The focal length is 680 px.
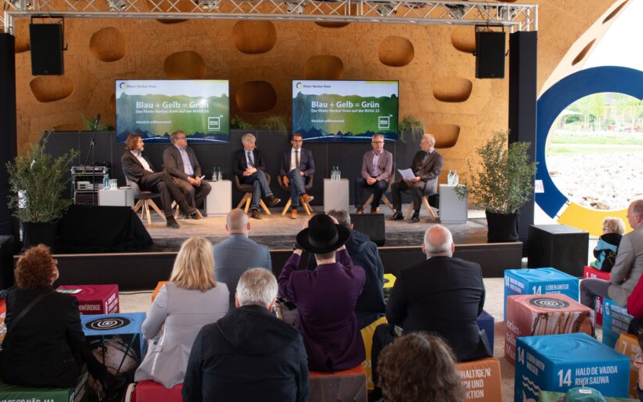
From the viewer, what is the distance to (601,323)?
5674 millimetres

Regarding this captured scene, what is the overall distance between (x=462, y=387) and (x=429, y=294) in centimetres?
139

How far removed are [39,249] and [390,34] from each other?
9611mm

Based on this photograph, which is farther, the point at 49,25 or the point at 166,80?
the point at 166,80

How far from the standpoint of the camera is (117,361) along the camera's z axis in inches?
162

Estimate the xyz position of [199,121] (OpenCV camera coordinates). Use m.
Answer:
(-1.99, -1.30, 11.01)

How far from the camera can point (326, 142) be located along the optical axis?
1142cm

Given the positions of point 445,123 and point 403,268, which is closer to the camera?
point 403,268

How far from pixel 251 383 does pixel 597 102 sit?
59.5 ft

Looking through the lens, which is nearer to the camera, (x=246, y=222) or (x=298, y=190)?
(x=246, y=222)

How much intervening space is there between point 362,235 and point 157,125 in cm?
740

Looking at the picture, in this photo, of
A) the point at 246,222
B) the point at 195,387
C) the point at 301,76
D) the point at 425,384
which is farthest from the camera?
the point at 301,76

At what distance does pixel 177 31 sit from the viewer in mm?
11605

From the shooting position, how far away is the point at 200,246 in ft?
11.8

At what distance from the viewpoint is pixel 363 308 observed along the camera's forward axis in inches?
167

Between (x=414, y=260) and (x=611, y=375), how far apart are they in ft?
12.4

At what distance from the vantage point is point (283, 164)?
10.3m

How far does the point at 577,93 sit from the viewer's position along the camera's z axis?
952 centimetres

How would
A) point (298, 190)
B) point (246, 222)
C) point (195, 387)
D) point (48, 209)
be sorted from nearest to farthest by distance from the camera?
point (195, 387) → point (246, 222) → point (48, 209) → point (298, 190)

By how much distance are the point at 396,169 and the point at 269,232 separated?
3548 mm

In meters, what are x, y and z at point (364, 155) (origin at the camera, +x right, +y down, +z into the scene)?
(0.65, -0.68, 10.21)

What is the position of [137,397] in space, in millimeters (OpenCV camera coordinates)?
(-915, 975, 3339)

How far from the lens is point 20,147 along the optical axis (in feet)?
37.3
